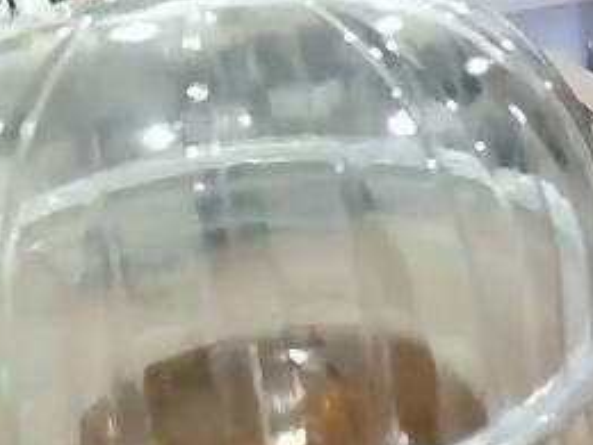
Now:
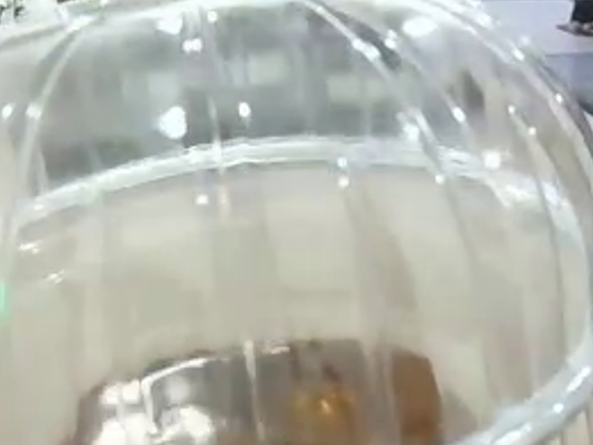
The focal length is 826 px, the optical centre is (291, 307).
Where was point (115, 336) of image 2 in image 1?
moved
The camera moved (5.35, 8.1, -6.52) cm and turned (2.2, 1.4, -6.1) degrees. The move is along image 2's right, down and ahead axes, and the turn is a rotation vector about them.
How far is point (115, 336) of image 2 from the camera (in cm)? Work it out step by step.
Match in image 1: it moved, so can't triangulate
Estimated depth: about 7.6 cm
